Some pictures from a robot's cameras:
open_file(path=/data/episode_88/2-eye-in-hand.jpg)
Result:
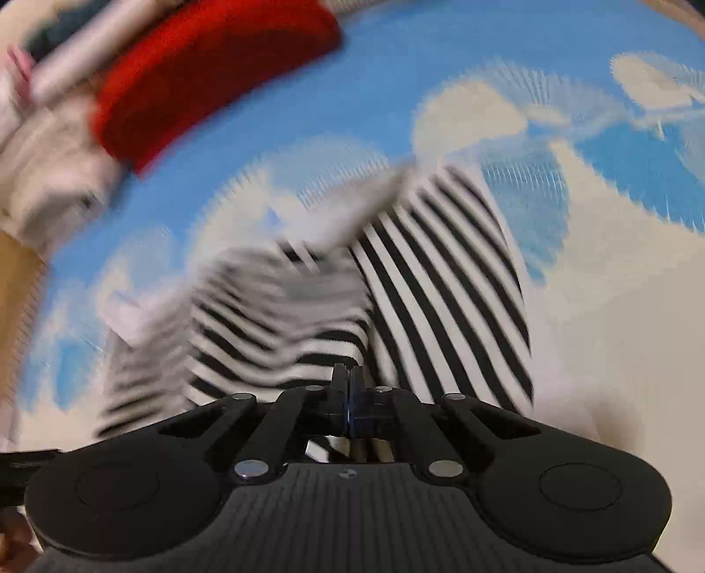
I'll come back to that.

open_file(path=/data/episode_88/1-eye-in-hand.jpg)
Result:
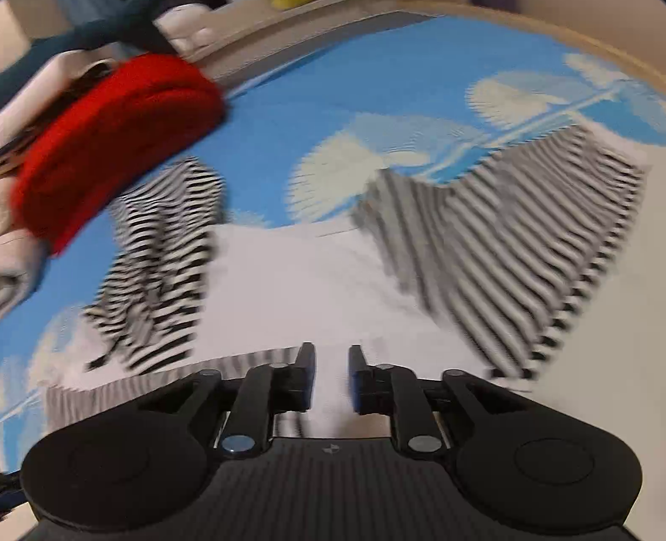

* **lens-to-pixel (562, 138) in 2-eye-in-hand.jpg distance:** 24.6cm.
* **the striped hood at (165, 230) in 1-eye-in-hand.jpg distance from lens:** 39.6cm.
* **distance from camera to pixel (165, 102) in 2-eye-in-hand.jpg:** 50.3cm.
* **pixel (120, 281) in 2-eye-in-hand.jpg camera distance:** 45.9cm.
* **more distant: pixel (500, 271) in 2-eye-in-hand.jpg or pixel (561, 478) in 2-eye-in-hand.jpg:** Pixel (500, 271) in 2-eye-in-hand.jpg.
